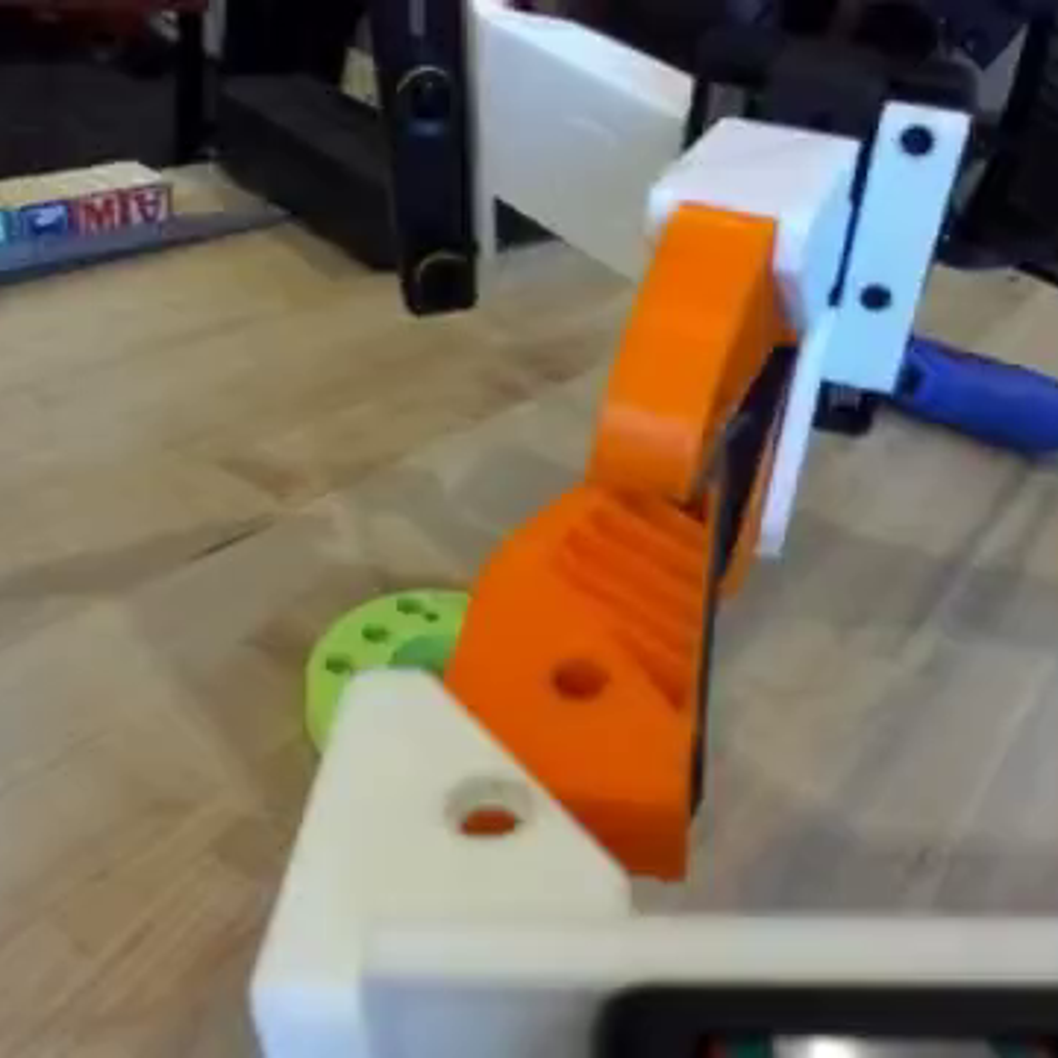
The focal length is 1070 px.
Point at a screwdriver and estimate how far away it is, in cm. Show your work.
Location: (1000, 401)
Edge pixels: (997, 445), (1023, 367)
Apparent size = sqrt((1023 - 997)**2 + (445 - 367)**2) = 82 px
Actual size ~ 4.6 cm
Depth = focal length * actual size / apparent size = 1070 * 4.6 / 82 = 60.0 cm
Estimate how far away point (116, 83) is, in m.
3.00
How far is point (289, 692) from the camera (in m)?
0.36
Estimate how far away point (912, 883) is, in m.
0.36
